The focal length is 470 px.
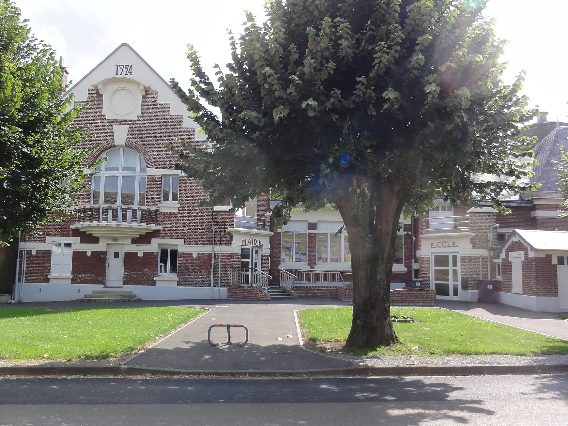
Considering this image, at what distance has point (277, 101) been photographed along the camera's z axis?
8699 millimetres

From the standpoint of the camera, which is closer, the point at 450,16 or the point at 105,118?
the point at 450,16

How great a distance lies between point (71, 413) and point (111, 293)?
1823 cm

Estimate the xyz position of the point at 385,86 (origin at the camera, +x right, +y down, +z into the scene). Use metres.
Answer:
(1.83, -2.28, 8.56)

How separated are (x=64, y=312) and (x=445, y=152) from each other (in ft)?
50.4

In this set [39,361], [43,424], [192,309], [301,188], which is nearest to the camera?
[43,424]

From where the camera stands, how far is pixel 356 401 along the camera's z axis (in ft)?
21.6

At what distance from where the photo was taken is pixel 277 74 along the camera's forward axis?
350 inches

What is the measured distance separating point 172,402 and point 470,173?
7162 millimetres

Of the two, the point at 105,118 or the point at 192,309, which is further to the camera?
the point at 105,118

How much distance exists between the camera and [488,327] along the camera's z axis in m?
13.3

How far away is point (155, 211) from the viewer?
2403 centimetres

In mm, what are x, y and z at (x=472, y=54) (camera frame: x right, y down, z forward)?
(3348, -2804, 8430)

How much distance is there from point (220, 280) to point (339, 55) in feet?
55.7

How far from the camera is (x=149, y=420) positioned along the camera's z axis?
5.61m

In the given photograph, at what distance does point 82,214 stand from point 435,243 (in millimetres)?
18383

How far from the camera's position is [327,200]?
447 inches

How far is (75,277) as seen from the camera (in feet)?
78.5

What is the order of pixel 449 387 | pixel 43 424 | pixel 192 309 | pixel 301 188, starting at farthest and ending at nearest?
pixel 192 309, pixel 301 188, pixel 449 387, pixel 43 424

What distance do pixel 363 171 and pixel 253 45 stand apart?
10.2 ft

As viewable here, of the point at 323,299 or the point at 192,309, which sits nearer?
the point at 192,309

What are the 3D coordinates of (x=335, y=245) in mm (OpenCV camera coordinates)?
(3039, 1927, 27550)

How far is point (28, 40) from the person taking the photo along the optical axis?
10.7 meters
